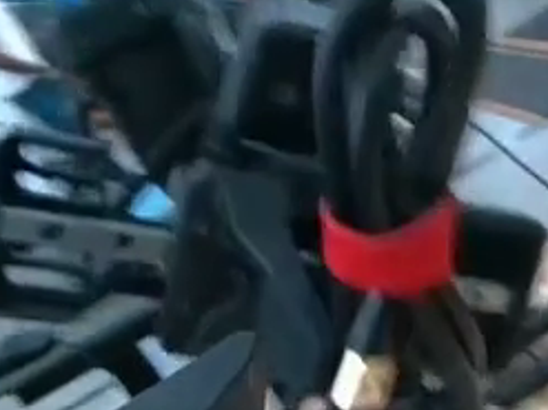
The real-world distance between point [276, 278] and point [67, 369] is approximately 873 millimeters.
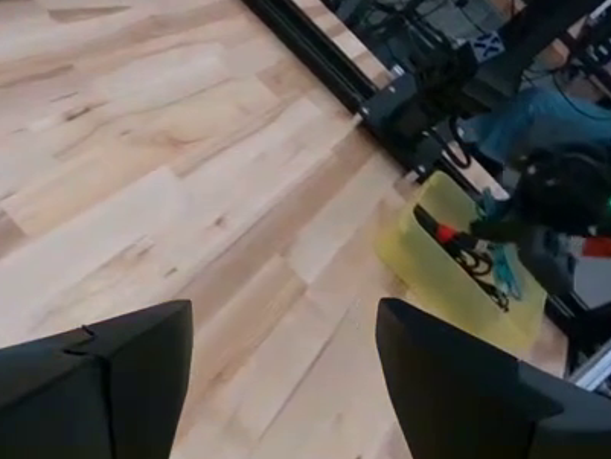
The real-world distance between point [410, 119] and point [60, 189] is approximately 470 millimeters.
